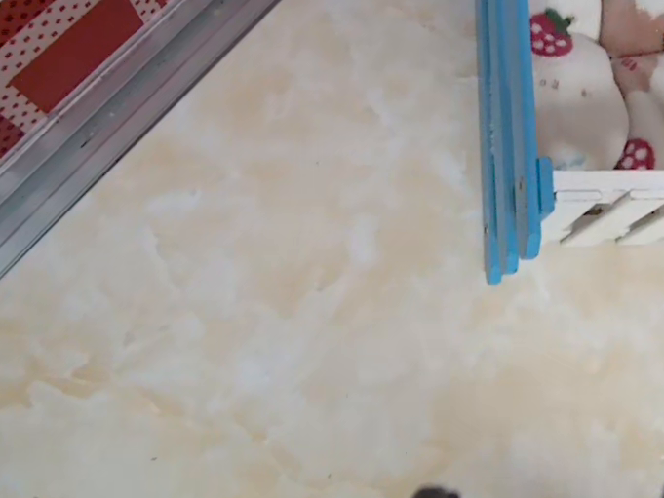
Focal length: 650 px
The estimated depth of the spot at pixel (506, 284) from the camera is 0.340 m.
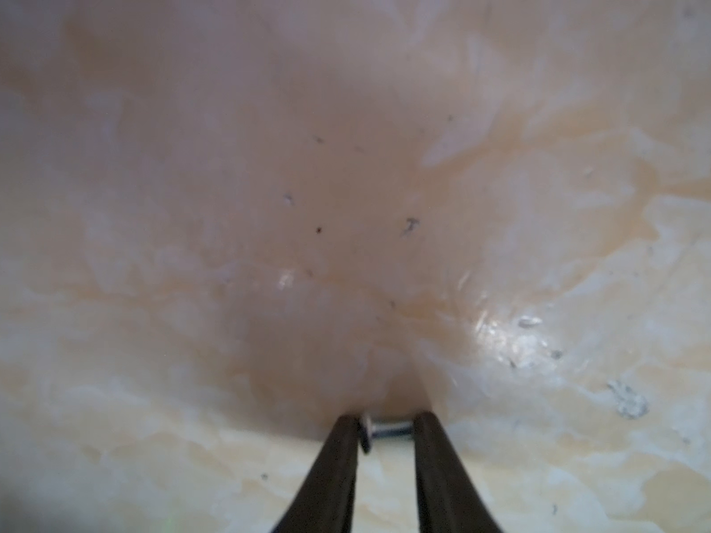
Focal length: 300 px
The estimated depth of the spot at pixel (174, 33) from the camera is 0.068 m.
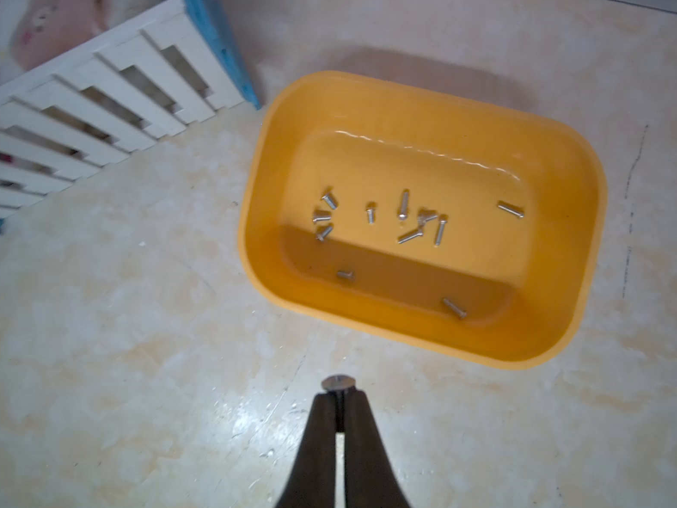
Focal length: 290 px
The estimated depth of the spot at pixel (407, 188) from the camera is 0.266 m.
